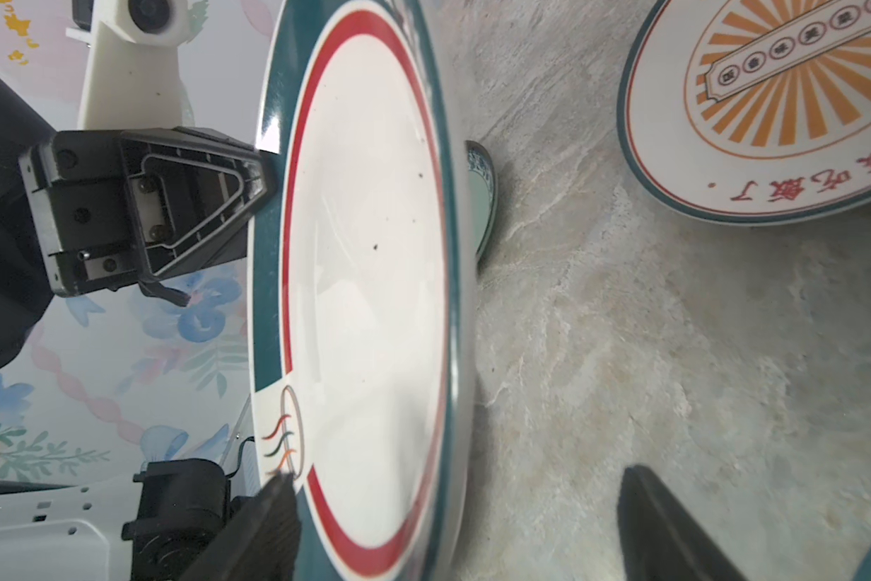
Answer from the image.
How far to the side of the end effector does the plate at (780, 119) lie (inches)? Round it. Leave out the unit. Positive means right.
6
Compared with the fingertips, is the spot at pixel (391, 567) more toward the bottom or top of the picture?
bottom
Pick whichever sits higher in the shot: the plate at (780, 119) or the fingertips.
the plate at (780, 119)
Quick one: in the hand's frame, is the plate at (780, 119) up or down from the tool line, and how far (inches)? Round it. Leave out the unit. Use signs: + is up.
1
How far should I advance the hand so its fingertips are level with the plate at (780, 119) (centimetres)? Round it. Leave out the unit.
17
